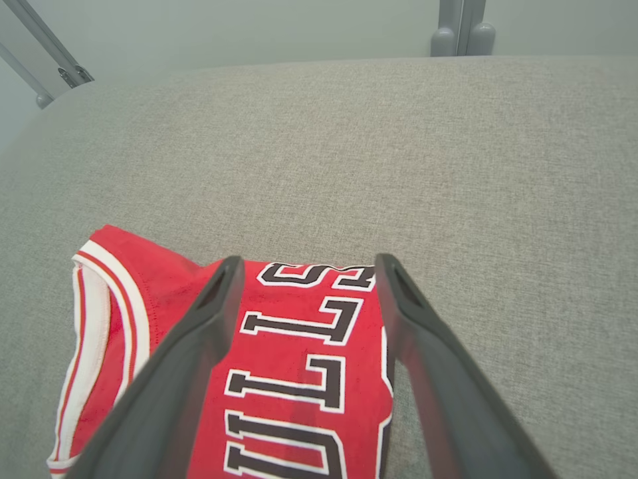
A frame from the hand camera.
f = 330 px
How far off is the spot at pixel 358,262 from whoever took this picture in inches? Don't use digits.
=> nine inches
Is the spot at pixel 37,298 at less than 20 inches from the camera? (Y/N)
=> Y
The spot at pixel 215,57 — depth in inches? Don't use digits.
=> twenty-nine inches
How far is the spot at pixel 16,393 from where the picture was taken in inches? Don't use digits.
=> nine inches
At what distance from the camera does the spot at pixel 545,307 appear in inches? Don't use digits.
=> seven inches
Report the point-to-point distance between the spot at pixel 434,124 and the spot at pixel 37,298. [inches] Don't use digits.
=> fifteen inches
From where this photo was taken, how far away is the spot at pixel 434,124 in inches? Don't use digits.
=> eleven inches
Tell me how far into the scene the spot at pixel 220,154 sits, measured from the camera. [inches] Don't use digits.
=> twelve inches
